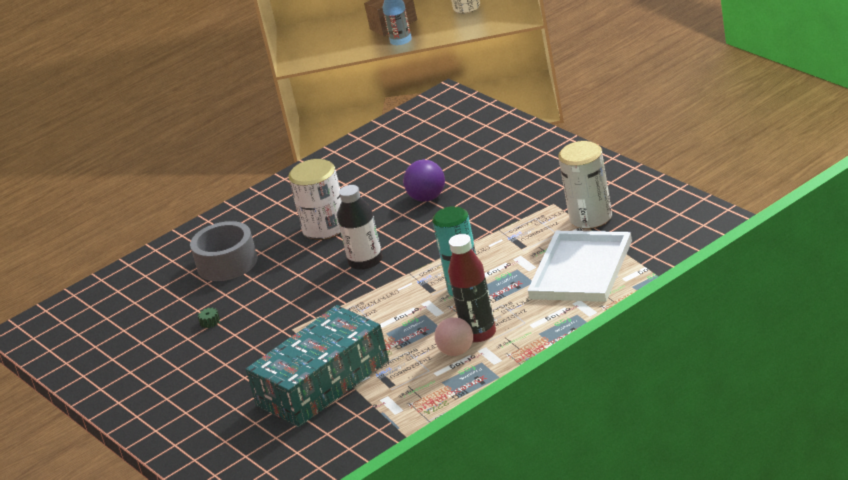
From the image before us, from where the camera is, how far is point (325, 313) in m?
3.087

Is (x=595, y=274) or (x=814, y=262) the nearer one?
(x=814, y=262)

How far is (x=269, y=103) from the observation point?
5.361 meters

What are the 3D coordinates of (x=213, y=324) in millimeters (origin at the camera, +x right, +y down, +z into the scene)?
(-317, 127, 3232)

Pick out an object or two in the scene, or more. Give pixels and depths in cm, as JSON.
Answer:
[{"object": "can", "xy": [316, 198], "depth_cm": 334.0}]

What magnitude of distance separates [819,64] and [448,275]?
80.06 inches

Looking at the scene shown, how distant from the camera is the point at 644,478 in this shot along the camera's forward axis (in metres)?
2.875

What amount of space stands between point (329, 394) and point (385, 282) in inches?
11.70

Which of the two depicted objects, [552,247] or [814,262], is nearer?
[814,262]

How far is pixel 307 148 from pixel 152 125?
485 millimetres

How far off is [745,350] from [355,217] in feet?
2.161

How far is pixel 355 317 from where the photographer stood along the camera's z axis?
306.4cm

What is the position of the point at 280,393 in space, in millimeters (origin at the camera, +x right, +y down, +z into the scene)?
(-199, 213, 2969)

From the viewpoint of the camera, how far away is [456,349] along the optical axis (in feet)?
9.931

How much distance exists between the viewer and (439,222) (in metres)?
3.109

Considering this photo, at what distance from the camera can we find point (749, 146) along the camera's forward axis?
15.640 feet

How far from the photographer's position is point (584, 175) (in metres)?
3.213

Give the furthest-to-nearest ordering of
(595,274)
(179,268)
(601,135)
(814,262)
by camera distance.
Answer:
1. (601,135)
2. (179,268)
3. (595,274)
4. (814,262)
